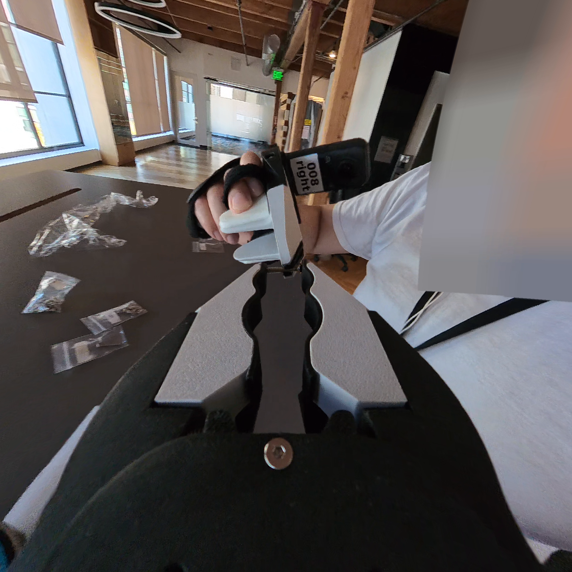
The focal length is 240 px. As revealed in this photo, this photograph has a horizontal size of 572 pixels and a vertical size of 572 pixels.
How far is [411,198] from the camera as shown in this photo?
365mm

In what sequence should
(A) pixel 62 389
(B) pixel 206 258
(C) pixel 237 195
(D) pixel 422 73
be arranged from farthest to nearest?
(D) pixel 422 73 → (B) pixel 206 258 → (A) pixel 62 389 → (C) pixel 237 195

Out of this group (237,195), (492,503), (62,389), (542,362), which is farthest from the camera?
(62,389)

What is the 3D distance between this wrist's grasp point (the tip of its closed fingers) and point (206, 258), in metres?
0.355

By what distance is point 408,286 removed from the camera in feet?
1.083

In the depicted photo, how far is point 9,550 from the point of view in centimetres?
12.8

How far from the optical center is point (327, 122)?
7.810 feet

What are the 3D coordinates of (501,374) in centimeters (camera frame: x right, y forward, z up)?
(19.9, 22.2, -8.2)

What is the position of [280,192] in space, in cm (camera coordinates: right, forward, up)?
(-0.4, 16.8, 6.5)

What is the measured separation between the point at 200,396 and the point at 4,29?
608.8 centimetres

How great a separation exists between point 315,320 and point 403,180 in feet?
1.267

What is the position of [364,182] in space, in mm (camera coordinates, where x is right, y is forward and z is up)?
(82, 250, 108)

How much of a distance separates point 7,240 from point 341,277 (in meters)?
2.728

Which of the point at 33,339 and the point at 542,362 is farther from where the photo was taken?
the point at 33,339

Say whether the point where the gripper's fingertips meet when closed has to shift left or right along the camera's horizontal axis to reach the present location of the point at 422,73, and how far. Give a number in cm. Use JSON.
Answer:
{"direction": "right", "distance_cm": 231.5}

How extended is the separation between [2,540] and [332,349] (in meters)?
0.212

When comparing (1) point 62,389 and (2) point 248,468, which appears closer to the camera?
(2) point 248,468

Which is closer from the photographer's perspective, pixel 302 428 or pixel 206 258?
pixel 302 428

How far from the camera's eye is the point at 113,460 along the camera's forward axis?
0.053m

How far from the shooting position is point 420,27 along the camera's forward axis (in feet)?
12.251

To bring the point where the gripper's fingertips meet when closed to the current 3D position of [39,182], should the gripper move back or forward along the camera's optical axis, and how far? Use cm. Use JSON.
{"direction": "forward", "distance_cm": 50.4}

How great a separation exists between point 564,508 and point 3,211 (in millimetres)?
904

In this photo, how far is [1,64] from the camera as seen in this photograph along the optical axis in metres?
3.307

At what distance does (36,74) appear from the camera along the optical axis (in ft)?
13.003

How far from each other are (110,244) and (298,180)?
383mm

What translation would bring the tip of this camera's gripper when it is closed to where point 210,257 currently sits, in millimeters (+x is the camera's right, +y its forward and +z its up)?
(-149, 323, 43)

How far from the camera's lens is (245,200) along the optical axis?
17.9cm
